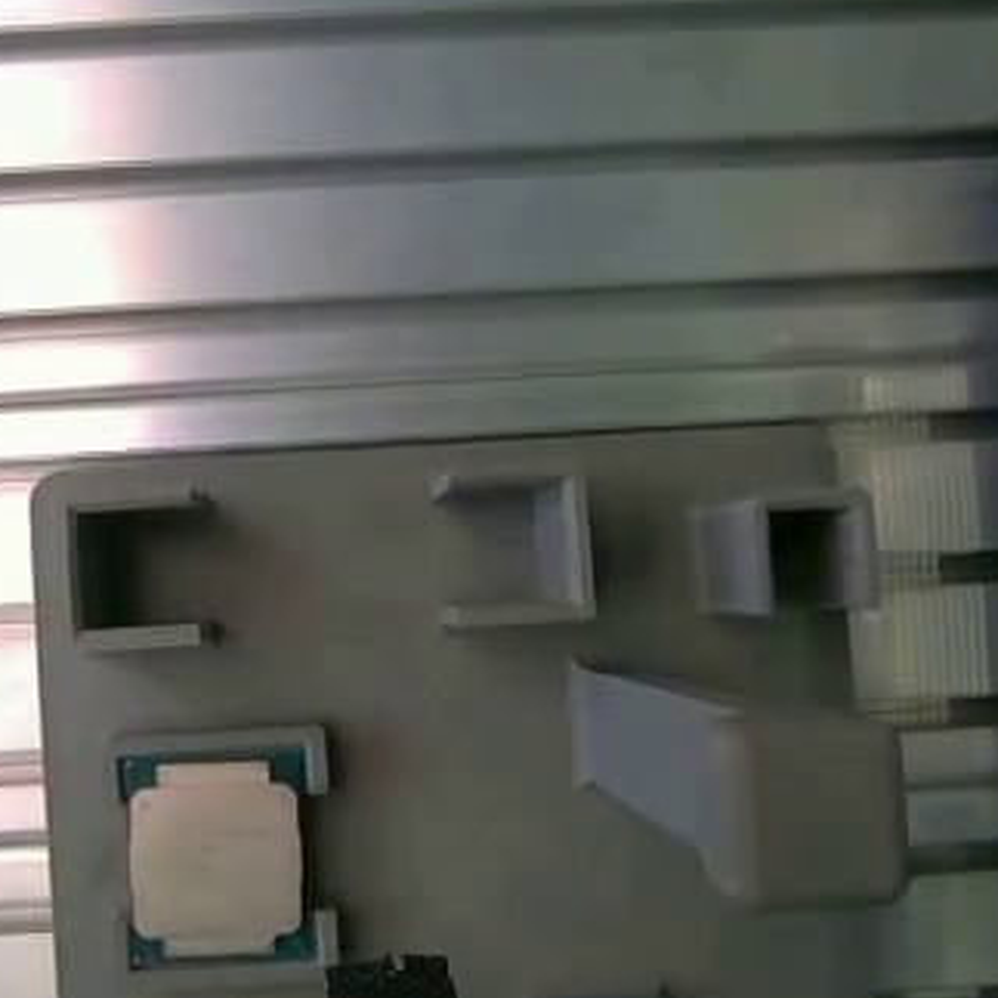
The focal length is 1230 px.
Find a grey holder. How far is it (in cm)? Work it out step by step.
Position in the image: (789, 804)
Edges: (716, 886), (748, 710)
Size in pixels = sqrt((748 - 716)^2 + (886 - 710)^2) = 179 px
Physical size: about 2.9 cm
Distance from the camera = focal length * physical size / size in pixels = 1230 * 2.9 / 179 = 19.9 cm
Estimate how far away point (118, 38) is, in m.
0.34
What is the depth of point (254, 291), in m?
0.34
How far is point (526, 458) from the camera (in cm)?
33.4
